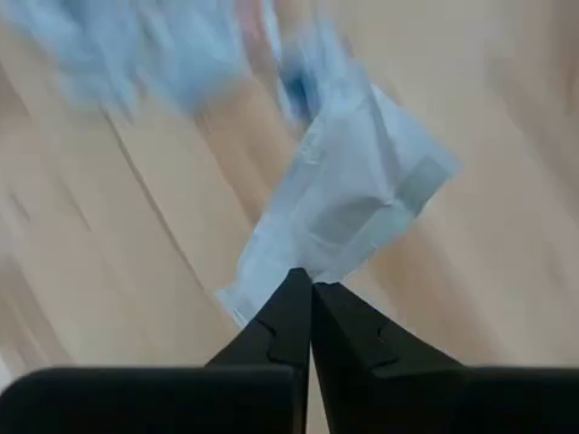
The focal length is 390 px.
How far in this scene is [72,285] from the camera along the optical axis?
225 millimetres

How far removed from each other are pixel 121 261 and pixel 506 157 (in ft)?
0.725

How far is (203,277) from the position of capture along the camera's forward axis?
0.221m

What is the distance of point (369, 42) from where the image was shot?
0.219 metres

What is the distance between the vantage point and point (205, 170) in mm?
222

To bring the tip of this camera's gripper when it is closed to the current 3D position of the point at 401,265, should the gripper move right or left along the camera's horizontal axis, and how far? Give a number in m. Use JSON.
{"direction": "right", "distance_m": 0.054}

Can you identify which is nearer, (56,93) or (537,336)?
(537,336)

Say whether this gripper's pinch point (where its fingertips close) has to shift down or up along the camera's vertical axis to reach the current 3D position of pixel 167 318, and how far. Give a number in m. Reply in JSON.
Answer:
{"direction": "down", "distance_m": 0.040}

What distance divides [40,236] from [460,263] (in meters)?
0.241

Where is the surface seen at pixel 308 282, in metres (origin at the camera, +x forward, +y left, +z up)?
(0.096, -0.004, -0.016)

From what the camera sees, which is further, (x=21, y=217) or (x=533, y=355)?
(x=21, y=217)

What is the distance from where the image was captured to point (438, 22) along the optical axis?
0.711 ft

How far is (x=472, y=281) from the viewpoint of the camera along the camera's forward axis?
0.212 metres

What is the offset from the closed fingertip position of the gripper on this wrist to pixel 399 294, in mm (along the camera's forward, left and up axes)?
(104, -54, -23)

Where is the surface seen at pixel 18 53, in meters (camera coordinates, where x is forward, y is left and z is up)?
(0.231, 0.167, 0.101)

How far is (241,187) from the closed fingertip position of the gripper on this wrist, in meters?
0.121

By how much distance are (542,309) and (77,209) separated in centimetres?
26.4

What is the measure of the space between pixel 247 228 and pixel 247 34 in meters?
0.110

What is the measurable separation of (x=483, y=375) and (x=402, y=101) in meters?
0.201

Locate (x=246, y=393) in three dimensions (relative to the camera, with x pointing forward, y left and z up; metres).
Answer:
(0.035, 0.004, -0.016)

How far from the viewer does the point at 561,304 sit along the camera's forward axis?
20.8 cm

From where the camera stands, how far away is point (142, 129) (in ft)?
0.738

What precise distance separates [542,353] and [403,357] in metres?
0.192

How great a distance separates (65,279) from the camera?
0.226m
